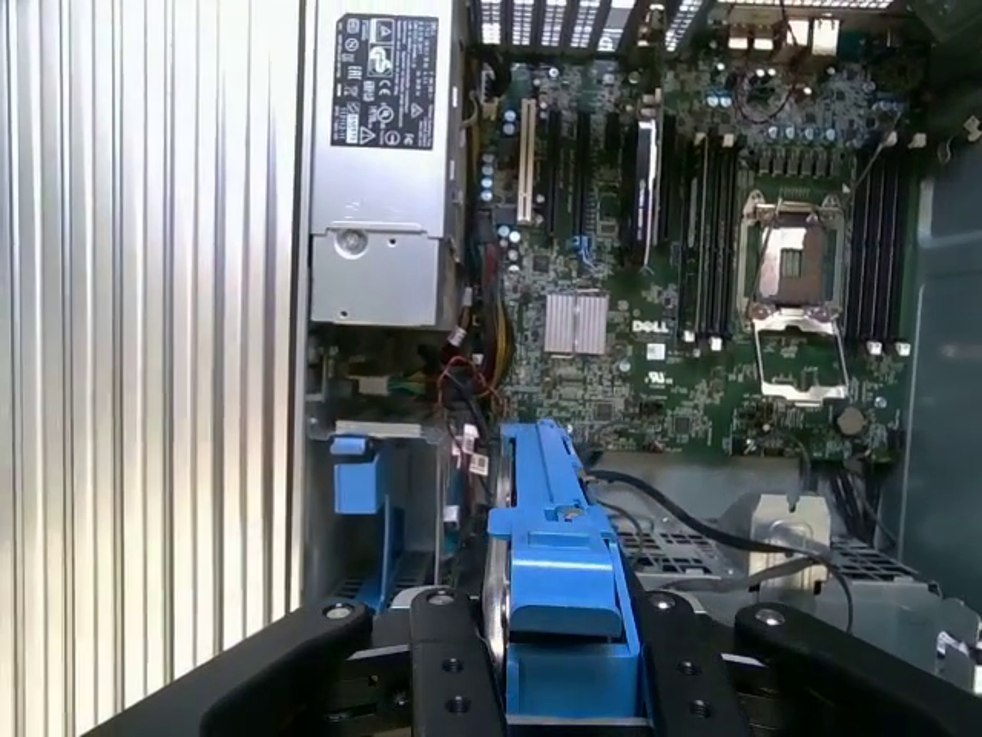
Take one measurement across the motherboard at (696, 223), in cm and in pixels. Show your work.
True span ~ 29.7 cm
Edges: (688, 453), (703, 49)
Span in pixels = sqrt((703 - 688)**2 + (453 - 49)**2) = 404 px
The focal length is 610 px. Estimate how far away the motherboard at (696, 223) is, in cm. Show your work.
Distance = focal length * true span / span in pixels = 610 * 29.7 / 404 = 44.8 cm
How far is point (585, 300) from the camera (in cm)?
44.5
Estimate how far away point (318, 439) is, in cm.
32.3
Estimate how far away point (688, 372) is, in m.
0.45
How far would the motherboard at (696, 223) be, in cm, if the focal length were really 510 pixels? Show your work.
Distance = focal length * true span / span in pixels = 510 * 29.7 / 404 = 37.5 cm
